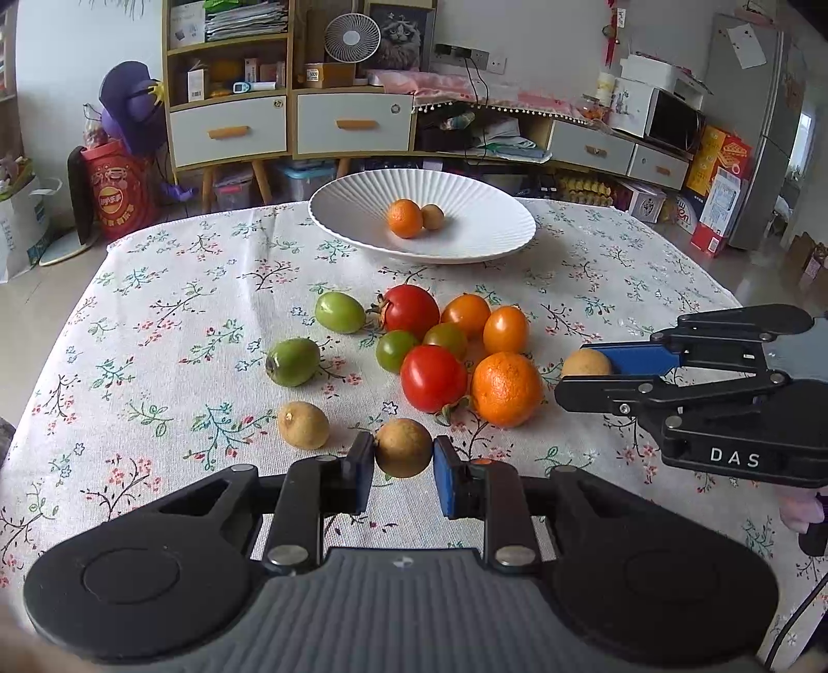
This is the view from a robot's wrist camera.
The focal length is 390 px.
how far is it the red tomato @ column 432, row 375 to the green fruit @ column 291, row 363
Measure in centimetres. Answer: 7.8
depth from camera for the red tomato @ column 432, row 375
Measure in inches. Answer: 7.8
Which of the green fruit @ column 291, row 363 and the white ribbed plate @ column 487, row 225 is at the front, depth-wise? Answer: green fruit
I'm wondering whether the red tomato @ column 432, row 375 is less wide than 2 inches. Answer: Yep
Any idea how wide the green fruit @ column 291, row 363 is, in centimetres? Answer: 3.1
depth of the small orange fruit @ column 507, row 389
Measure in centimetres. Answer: 18.8
